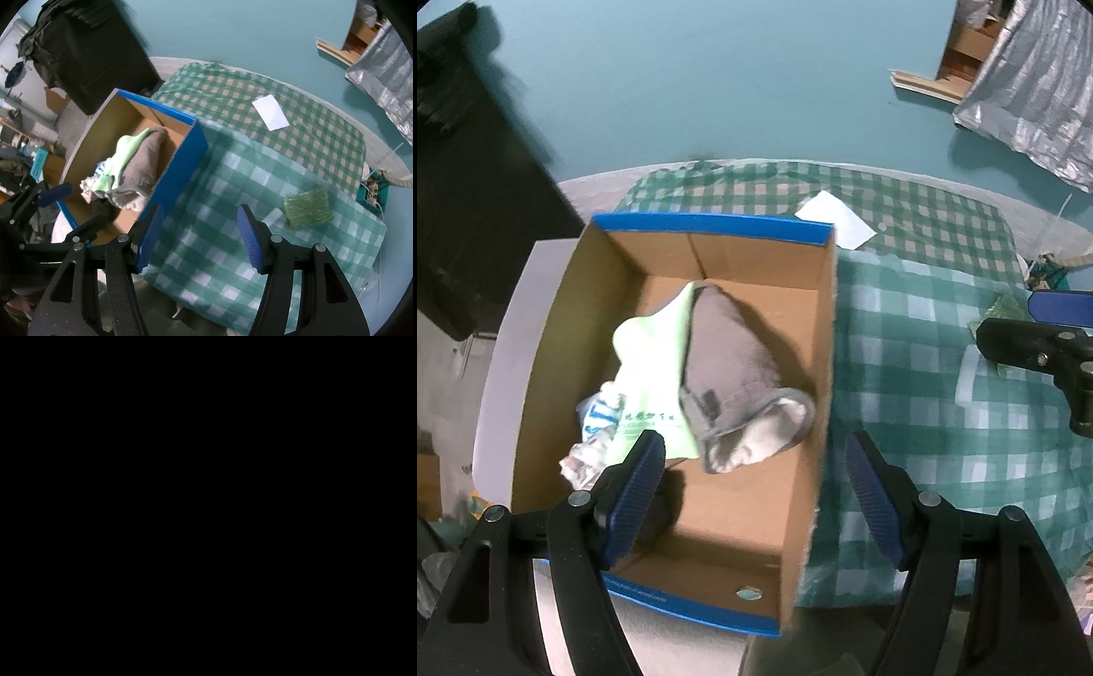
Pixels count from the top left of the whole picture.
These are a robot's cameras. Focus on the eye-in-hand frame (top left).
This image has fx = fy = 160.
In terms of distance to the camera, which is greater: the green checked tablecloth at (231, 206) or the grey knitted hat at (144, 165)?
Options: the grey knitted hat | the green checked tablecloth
the green checked tablecloth
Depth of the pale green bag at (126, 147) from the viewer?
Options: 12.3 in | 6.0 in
12.3 in
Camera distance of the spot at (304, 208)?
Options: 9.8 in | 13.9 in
9.8 in
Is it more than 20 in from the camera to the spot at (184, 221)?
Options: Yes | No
No
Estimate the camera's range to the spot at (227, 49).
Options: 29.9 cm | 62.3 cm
62.3 cm
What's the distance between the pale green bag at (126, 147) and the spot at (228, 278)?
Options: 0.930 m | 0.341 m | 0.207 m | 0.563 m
0.341 m
